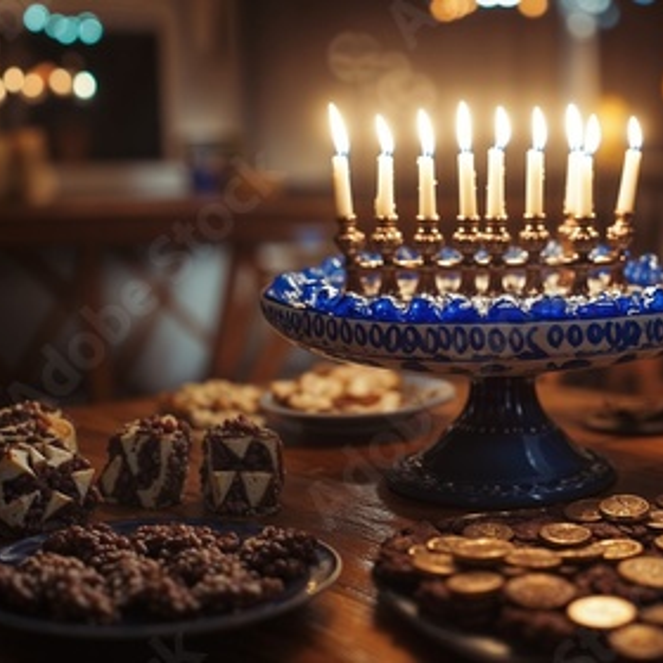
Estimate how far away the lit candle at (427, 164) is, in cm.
153.0
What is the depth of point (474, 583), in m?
1.019
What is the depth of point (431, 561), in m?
1.079
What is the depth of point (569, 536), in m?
1.153
